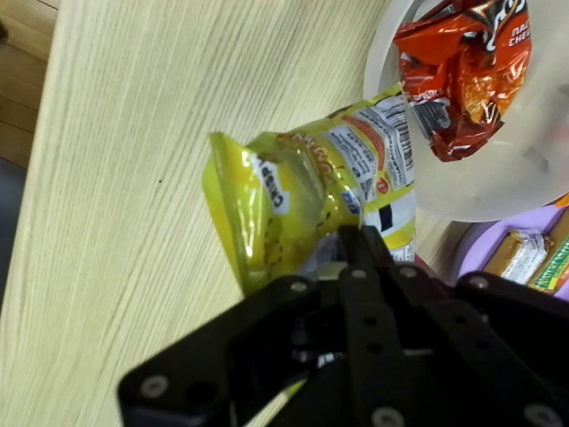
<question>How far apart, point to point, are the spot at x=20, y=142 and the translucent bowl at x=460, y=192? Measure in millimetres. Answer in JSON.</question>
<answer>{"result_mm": 1028}</answer>
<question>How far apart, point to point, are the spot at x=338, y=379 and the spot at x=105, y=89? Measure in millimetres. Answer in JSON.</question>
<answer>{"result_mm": 289}</answer>
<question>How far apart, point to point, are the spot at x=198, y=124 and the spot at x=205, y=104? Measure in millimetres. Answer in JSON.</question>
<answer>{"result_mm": 18}</answer>
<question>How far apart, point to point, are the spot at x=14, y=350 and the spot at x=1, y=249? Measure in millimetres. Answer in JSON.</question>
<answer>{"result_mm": 298}</answer>
